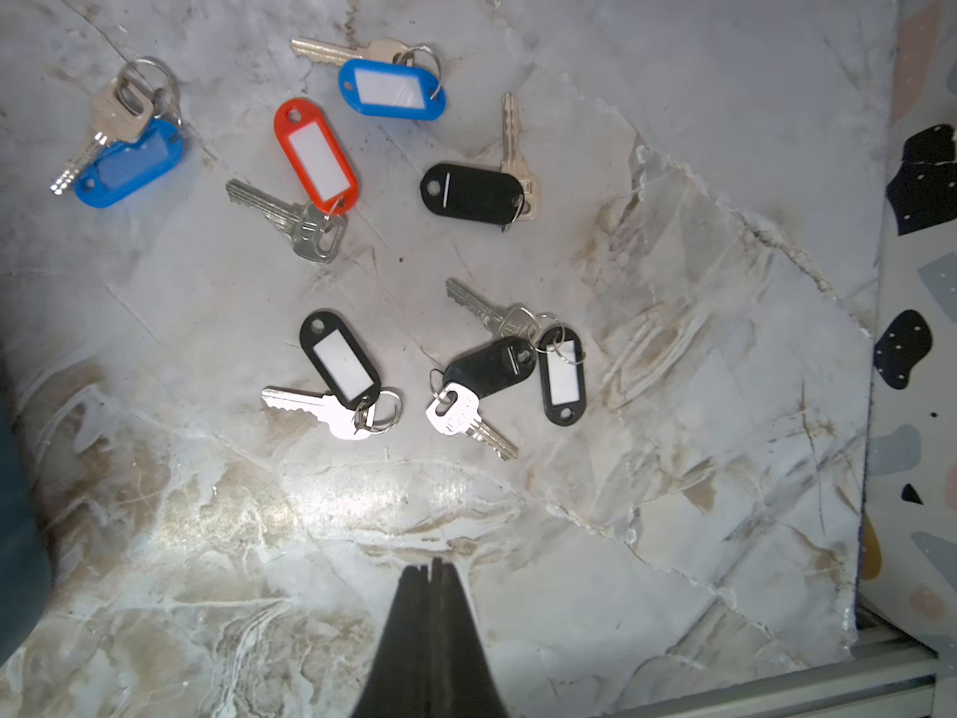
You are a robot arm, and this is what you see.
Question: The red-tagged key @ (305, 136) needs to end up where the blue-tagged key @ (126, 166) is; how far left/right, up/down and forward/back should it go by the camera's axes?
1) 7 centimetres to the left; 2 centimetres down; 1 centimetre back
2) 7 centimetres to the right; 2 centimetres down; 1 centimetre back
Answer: 1

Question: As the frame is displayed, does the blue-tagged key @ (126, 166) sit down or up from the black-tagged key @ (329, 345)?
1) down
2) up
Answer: 2

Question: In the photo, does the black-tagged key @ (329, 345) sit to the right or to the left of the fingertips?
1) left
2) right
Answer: 1

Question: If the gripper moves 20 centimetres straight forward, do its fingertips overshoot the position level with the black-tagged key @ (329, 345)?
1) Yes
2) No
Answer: 1

